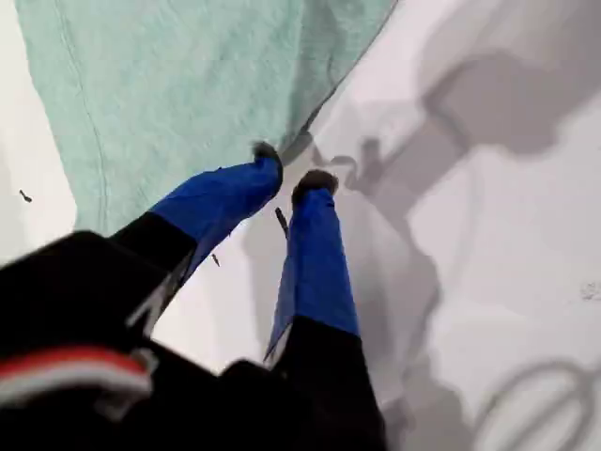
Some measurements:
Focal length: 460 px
Input: In the actual world, the spot at pixel (30, 65) is how far from the spot at pixel (500, 427)?
Output: Best guess: 289mm.
Input: In the actual world, the spot at pixel (355, 140) is how far from the spot at pixel (398, 75)?
Output: Best guess: 28mm.
Input: In the actual world, the spot at pixel (60, 184) is how far from the spot at pixel (589, 190)?
Output: Best guess: 257mm.
Input: If I'm looking through this camera, how far away is the spot at pixel (365, 172)?
Output: Maybe 180mm.
